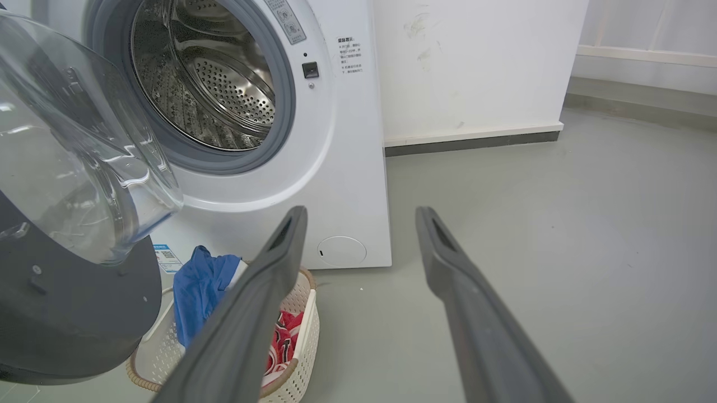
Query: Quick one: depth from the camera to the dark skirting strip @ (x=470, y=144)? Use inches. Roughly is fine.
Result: 43 in from the camera.
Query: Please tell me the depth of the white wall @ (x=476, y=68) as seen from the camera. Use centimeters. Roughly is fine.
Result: Around 92 cm.
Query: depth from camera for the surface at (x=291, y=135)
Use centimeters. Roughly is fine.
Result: The depth is 49 cm.
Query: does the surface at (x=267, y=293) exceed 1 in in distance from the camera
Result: Yes.
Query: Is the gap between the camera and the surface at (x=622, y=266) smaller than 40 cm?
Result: No.
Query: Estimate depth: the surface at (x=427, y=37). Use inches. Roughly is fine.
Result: The depth is 35 in.
